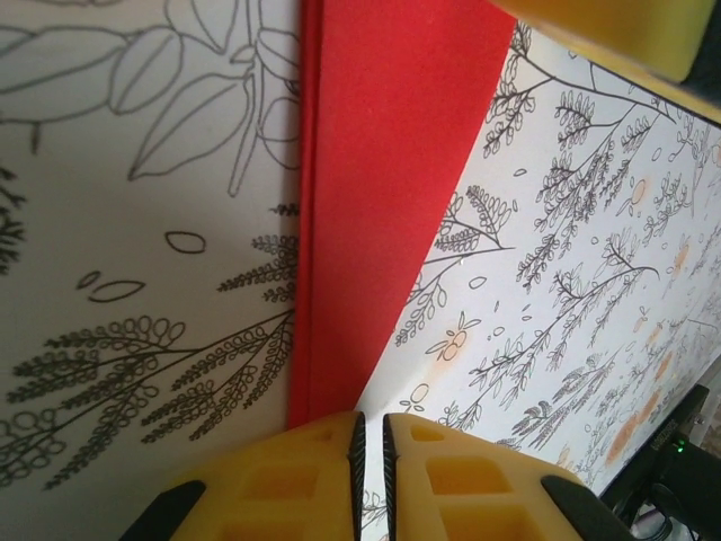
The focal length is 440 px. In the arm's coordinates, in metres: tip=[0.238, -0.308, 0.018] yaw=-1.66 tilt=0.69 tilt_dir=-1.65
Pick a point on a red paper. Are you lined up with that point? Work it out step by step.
Red paper: pixel (401, 72)
Spot straight below the gripper: (360, 420)
Gap right in the picture ≈ 0.007 m
Gap up in the picture ≈ 0.070 m
Picture right, in the arm's axes = (cos(yaw), sin(yaw)) = (cos(-1.66), sin(-1.66)) = (-0.089, -0.996)
Picture up, in the arm's axes = (-sin(yaw), cos(yaw)) = (0.996, -0.089)
Move = gap right * picture right + gap up * picture up = 0.007 * (-0.089, -0.996) + 0.070 * (0.996, -0.089) = (0.069, -0.013) m
Target = tip + move = (0.238, -0.308) + (0.069, -0.013) = (0.307, -0.321) m
Length of the move = sqrt(0.069^2 + (-0.013)^2) = 0.070 m
Lined up (within 0.02 m)? 0.070 >= 0.02, so no
